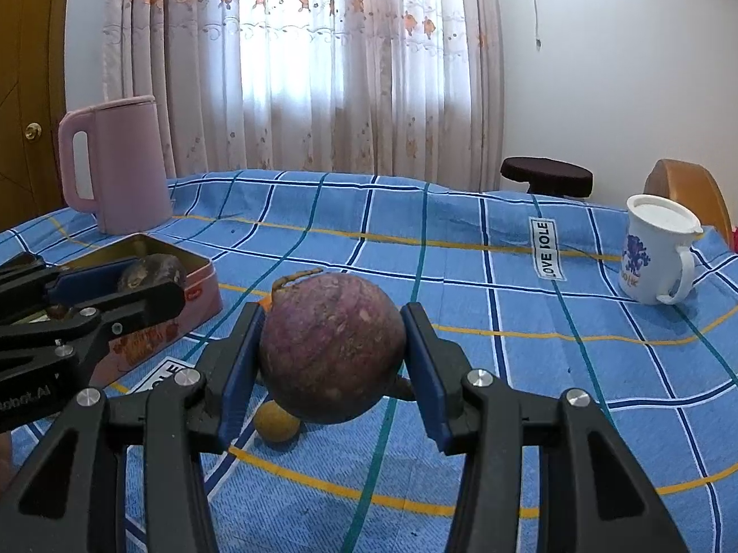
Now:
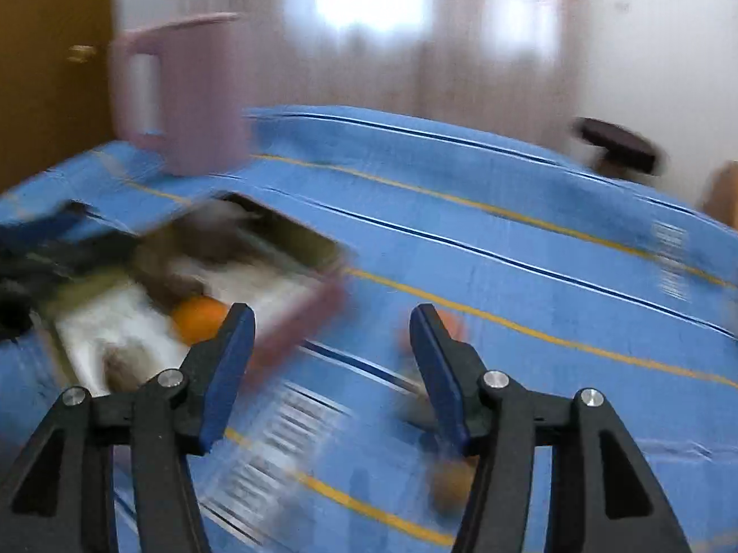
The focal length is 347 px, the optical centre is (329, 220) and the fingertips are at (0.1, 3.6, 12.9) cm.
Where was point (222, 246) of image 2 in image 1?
[127, 278]
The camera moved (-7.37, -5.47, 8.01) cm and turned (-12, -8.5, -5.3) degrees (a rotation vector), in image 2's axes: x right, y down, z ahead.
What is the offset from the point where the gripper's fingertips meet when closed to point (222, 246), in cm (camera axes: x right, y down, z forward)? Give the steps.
Same point in image 1: (127, 278)
Lens distortion: large, but it has little effect on this depth
With the camera's turn undone = (127, 278) rotated by (12, 8.5, 5.3) degrees = (191, 188)
Shift in y = 188 − 246 = -58 px
Pixels from centre = 188 − 220 = -32 px
Depth = (focal length × move down − pixels from centre × move ahead) ÷ shift = (347 × (-5.47) − (-32) × 8.01) ÷ (-58) = (-1898.09 − (-256.32)) ÷ (-58) = -1641.77 ÷ (-58) = 28.3 cm
Right of the camera ≈ -9.1 cm
Down from the camera ≈ 2.2 cm
Offset = (right, down, depth) − fingertips = (-9.1, 2.2, 28.3) − (0.1, 3.6, 12.9) = (-9.2, -1.4, 15.4) cm
If I closed now, would that point be between the fingertips? no
